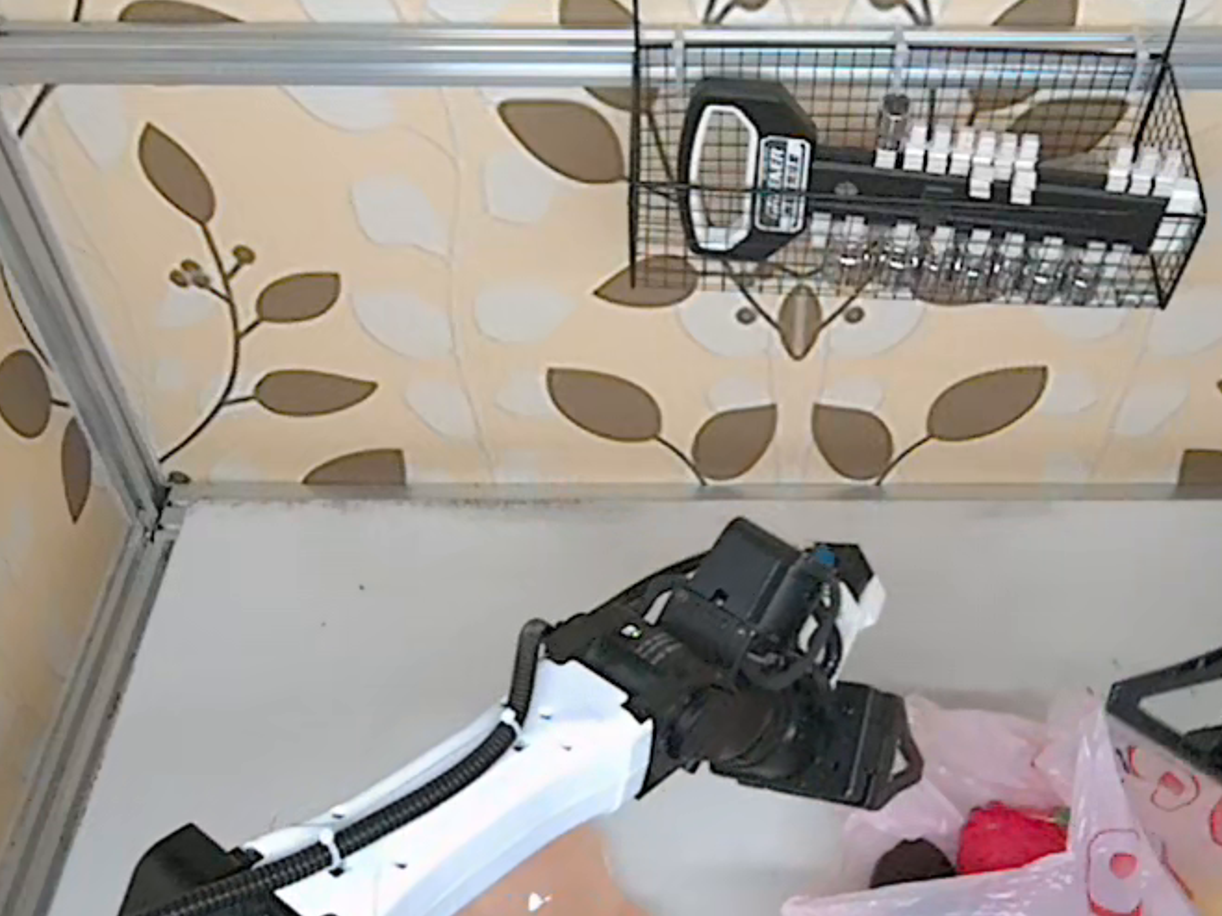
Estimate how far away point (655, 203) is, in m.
0.94
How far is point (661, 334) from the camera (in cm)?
113.1
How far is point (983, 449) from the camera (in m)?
1.23
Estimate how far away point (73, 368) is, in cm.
114.2
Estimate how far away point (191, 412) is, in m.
1.21
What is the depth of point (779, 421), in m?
1.21
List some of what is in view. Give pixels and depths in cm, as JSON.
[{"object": "black socket set holder", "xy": [757, 175], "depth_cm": 85.4}]
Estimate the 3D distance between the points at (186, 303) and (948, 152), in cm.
63.3
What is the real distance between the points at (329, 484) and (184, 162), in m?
0.32
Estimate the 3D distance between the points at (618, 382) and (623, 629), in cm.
57.2
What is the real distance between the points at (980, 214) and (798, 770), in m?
0.37
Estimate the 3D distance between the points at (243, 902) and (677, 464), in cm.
80.3
